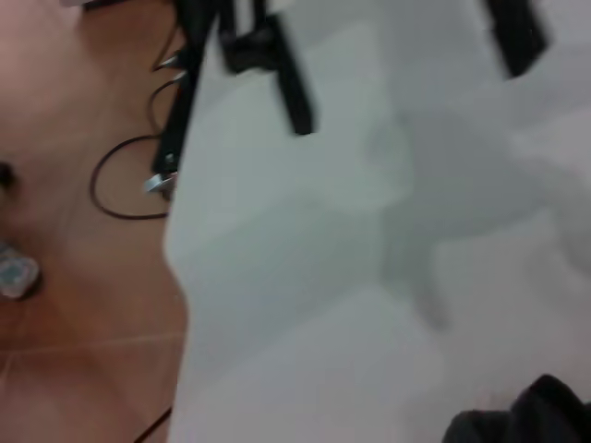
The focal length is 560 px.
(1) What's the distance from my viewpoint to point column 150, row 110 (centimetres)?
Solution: It's roughly 182 centimeters from the lens.
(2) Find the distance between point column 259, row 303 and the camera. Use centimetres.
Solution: Looks like 28 centimeters.
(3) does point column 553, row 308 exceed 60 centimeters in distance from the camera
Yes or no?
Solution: No.
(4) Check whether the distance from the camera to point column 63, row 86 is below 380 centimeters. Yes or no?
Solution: Yes.
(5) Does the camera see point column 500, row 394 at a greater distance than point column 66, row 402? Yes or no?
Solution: No.
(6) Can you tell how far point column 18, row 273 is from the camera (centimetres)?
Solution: It's 143 centimeters away.
